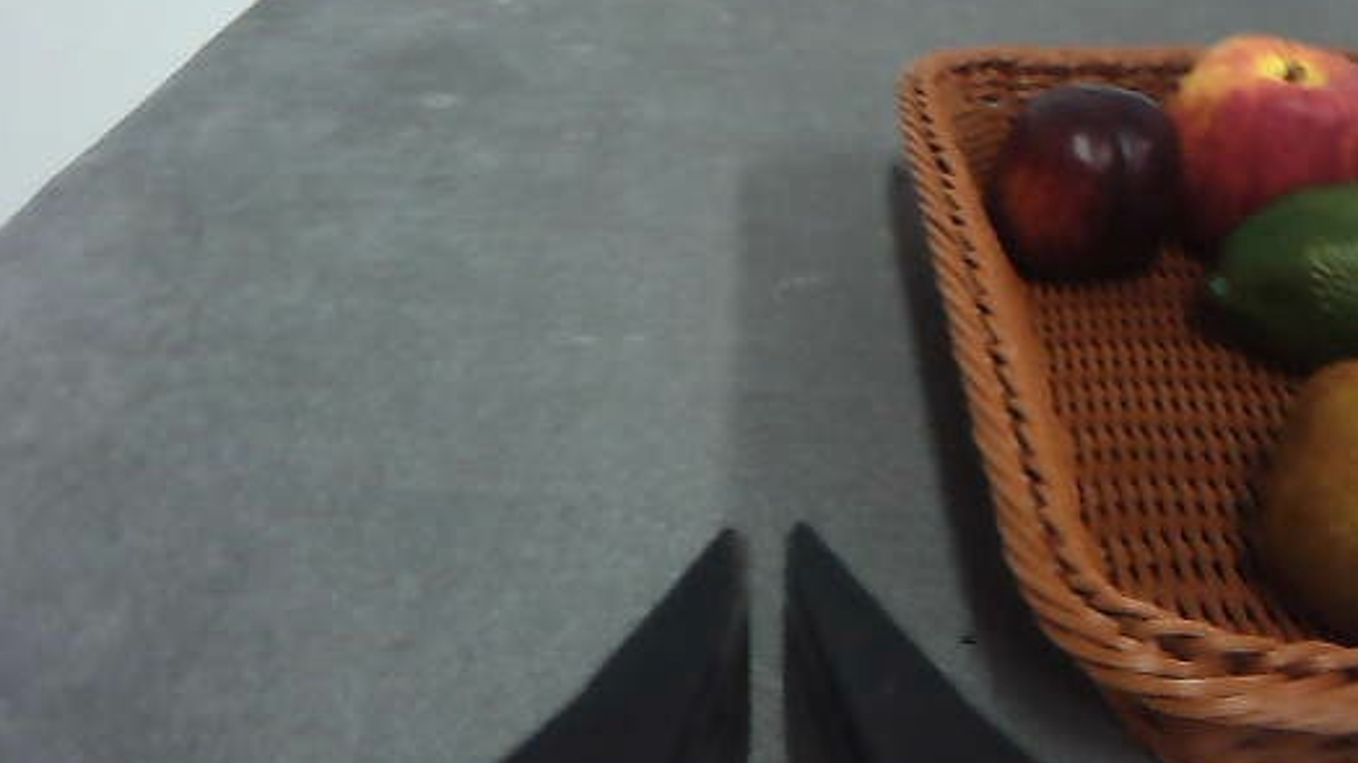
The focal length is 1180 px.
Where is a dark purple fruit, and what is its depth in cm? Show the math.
Pixel: (1086, 177)
Edge pixels: (1084, 84), (1084, 278)
Apparent span = 278 - 84 = 194 px
Real span ~ 6.5 cm
Distance = focal length * real span / apparent span = 1180 * 6.5 / 194 = 39.5 cm
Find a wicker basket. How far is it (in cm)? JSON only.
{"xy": [1060, 509], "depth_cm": 24.0}
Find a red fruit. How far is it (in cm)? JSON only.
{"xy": [1283, 123], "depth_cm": 37.6}
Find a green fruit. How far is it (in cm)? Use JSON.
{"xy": [1354, 271], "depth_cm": 33.8}
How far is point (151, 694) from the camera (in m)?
0.274
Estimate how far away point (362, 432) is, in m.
0.352
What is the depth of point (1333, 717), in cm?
20.7
